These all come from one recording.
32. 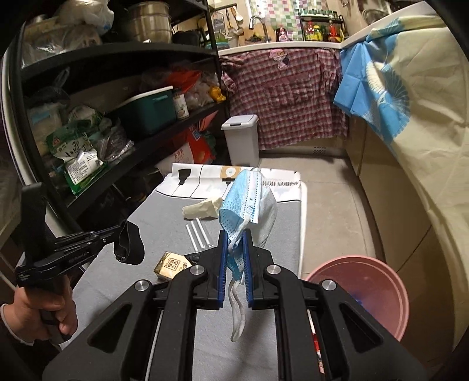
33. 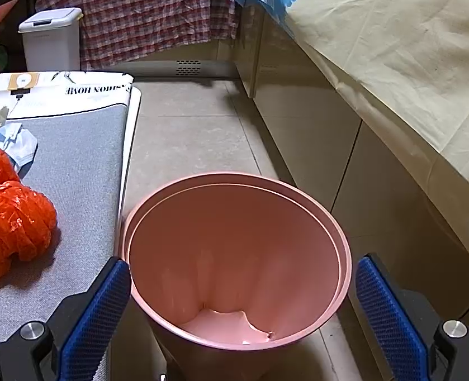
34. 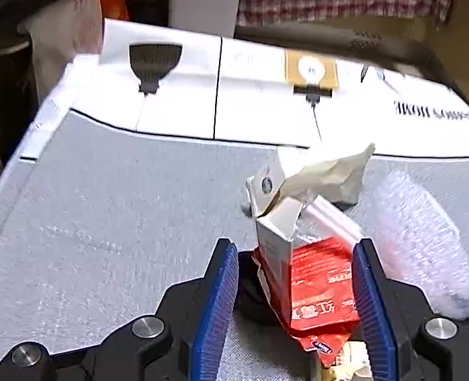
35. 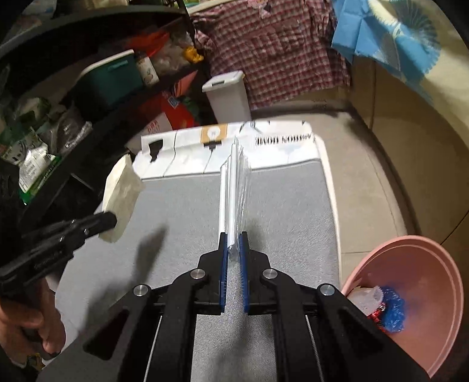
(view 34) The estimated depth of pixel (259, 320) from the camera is 23cm.
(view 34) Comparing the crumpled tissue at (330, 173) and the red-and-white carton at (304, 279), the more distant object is the crumpled tissue.
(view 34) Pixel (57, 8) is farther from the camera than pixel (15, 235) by 23cm.
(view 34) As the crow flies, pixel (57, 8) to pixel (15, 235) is 36cm.
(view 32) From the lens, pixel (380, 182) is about 52cm away.
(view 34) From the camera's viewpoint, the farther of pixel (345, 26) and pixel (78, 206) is pixel (345, 26).
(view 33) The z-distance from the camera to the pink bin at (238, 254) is 51cm.
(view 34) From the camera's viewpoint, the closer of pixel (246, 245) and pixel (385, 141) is pixel (246, 245).
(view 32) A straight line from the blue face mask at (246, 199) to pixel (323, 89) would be 110cm long.
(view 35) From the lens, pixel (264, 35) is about 71cm away.
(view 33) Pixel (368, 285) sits 10cm from the camera.
